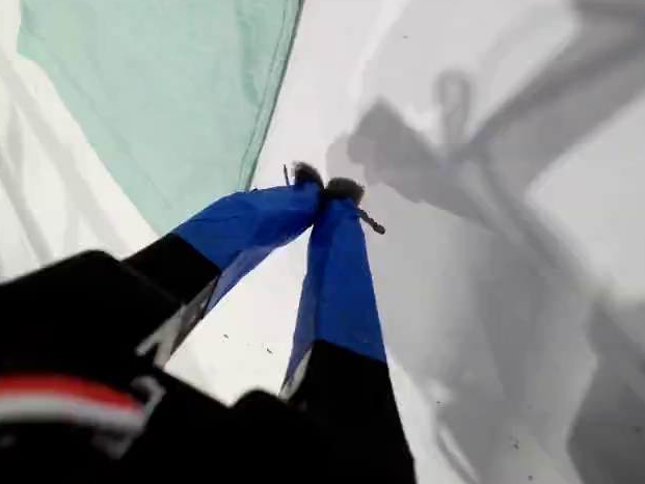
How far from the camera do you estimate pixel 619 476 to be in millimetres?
179

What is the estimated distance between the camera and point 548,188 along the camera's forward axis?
0.171m

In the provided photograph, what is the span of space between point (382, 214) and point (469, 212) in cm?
4.2

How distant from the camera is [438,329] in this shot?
218 mm

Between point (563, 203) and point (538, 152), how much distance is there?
0.061ft

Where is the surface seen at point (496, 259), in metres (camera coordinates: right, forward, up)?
(0.065, 0.191, -0.006)

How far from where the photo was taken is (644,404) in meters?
0.168

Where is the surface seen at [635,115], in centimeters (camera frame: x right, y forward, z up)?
(9.0, 15.0, 3.7)

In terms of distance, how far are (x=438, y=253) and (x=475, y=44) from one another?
0.080 metres

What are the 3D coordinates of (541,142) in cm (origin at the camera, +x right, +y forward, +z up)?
(7.2, 16.9, 3.3)

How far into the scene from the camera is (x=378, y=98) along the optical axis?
0.209 meters

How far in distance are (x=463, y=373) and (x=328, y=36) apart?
0.504 ft

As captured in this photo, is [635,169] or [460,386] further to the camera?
[460,386]

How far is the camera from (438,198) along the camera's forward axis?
0.202 m

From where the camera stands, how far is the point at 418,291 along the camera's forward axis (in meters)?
0.221

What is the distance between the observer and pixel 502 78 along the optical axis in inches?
6.78

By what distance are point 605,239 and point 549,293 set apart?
0.089ft

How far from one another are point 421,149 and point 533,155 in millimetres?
44

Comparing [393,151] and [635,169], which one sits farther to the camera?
[393,151]

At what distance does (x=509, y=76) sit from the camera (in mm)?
170

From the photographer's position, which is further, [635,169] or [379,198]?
[379,198]
